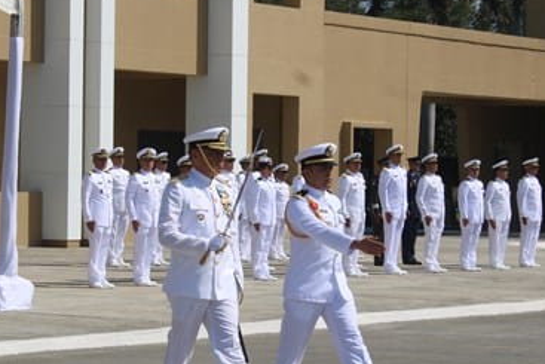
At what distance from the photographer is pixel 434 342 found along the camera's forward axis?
18.2m

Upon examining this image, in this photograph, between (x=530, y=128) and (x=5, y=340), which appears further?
(x=530, y=128)

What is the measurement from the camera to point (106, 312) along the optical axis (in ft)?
67.0

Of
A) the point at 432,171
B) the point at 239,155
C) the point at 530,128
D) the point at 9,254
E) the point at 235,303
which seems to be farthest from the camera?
the point at 530,128

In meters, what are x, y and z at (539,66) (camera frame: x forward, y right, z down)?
(47.04, 6.82, -2.95)

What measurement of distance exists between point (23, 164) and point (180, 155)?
8.66m

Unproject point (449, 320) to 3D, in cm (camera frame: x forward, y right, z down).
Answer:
(2134, 205, 160)

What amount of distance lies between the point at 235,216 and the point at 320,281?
29.5 inches

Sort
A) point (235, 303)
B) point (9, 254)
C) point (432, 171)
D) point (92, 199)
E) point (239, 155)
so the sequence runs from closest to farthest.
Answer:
point (235, 303)
point (9, 254)
point (92, 199)
point (432, 171)
point (239, 155)

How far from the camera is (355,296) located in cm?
2375

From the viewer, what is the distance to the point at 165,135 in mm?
42339

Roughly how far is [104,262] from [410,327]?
528cm

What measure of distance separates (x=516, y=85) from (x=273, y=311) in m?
25.9

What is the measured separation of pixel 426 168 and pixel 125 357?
13622mm

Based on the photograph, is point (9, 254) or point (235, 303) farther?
point (9, 254)

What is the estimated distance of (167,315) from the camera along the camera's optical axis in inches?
796

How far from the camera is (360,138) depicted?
52.0 m

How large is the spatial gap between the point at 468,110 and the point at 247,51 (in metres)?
17.2

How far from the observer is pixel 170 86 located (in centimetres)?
4257

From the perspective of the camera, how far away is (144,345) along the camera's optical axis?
58.3 feet

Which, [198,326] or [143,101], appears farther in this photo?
[143,101]

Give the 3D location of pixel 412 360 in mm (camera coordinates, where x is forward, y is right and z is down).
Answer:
(16386, 1242, 1586)

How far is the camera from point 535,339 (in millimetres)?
18677
